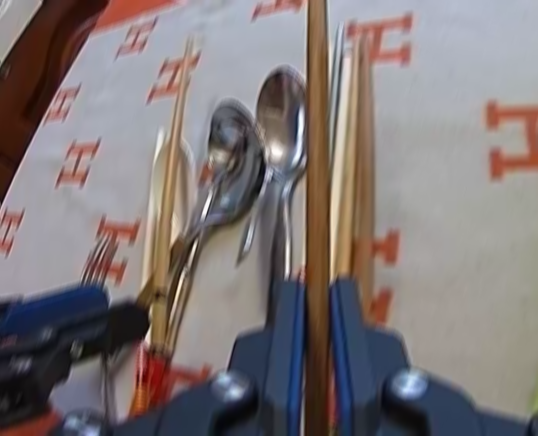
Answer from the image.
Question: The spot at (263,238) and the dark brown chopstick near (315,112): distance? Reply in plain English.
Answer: I get 4.9 inches.

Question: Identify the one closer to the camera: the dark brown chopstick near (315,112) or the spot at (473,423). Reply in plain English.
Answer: It's the spot at (473,423).

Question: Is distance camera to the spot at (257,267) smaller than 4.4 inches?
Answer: no

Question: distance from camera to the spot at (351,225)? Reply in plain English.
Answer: 8.8 inches, roughly.

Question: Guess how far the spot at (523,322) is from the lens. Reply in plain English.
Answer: The depth is 6.6 inches.

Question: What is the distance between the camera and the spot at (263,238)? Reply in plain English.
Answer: 10.0 inches or so.

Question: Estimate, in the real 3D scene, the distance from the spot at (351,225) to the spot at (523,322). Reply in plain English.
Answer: Around 3.6 inches, point to point.

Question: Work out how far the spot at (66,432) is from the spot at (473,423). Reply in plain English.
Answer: Best guess: 2.7 inches.

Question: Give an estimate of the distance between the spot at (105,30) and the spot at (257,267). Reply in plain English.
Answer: approx 15.5 inches

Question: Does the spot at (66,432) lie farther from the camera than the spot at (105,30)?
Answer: no

